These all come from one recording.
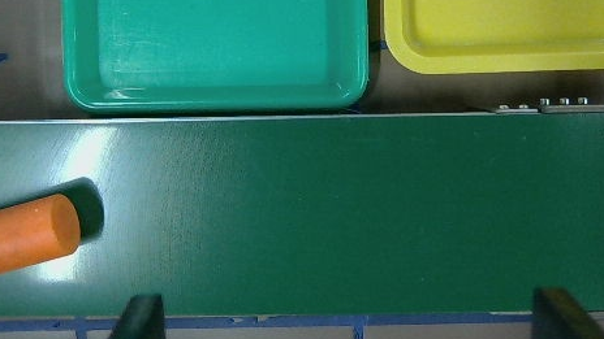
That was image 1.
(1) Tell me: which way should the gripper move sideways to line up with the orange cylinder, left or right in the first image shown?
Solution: left
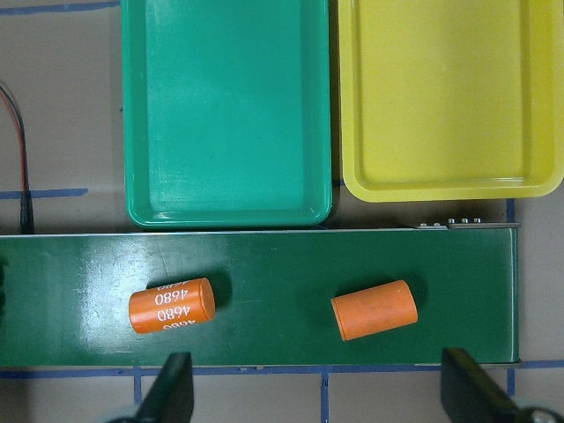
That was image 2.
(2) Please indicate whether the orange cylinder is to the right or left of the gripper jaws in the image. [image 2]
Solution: left
